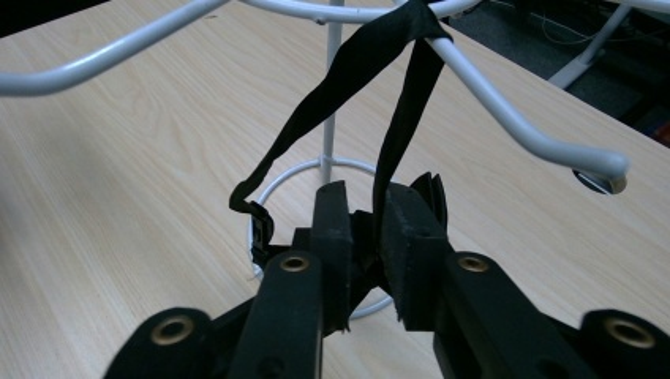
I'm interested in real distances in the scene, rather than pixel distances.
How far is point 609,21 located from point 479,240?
4.964 feet

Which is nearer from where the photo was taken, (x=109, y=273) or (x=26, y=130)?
(x=109, y=273)

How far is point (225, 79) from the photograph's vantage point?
0.365 meters

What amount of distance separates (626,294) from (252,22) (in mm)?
462

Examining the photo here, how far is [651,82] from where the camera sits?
136.9 cm

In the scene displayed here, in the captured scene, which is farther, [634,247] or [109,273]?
[634,247]

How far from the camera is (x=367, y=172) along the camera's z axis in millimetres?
306

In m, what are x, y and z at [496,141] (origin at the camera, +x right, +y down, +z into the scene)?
(0.160, -0.048, 0.335)

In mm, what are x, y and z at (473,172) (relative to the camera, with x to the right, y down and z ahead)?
(128, -16, 313)

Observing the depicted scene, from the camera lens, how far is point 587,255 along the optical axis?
10.77 inches

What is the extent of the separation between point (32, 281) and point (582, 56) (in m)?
1.792

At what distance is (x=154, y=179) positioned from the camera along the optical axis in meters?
0.293

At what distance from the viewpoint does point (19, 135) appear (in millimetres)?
313

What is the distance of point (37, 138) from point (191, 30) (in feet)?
0.661

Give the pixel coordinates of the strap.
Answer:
(410, 101)

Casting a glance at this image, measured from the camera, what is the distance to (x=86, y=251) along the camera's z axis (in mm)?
256

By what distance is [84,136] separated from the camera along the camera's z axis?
315 mm

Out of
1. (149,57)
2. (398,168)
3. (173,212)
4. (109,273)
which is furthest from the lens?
(149,57)

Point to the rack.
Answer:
(506,119)
